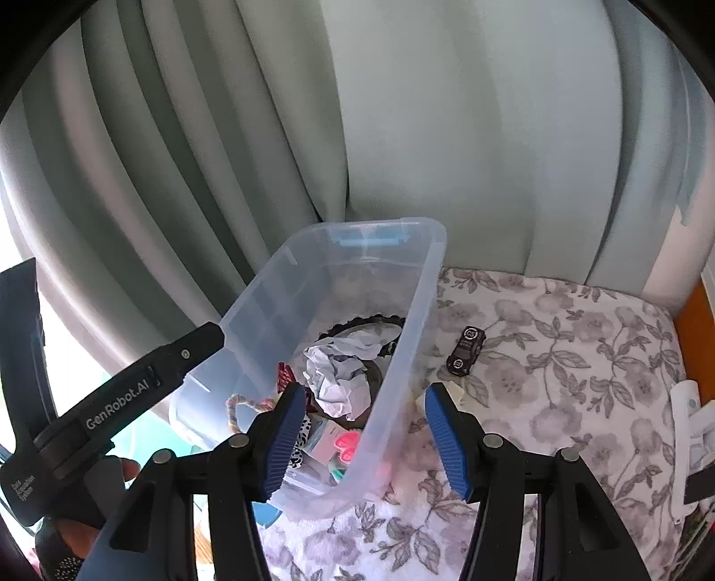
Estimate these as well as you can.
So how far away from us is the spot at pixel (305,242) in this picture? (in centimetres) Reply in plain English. Seen from the camera, the spot at pixel (305,242) lies at a depth of 35.9 cm.
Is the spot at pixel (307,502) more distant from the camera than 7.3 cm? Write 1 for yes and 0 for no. 1
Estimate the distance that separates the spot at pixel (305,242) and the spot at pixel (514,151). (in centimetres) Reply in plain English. The Euclidean distance from the spot at pixel (305,242) to the spot at pixel (514,151) measures 29.7 cm.
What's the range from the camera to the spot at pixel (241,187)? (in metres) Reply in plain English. In this image, the depth of the spot at pixel (241,187) is roughly 0.333 m.
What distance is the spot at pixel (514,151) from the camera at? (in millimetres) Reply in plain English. The spot at pixel (514,151) appears at a camera distance of 246 mm.
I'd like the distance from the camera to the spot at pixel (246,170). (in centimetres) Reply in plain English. From where the picture was taken, the spot at pixel (246,170) is about 32.5 cm away.
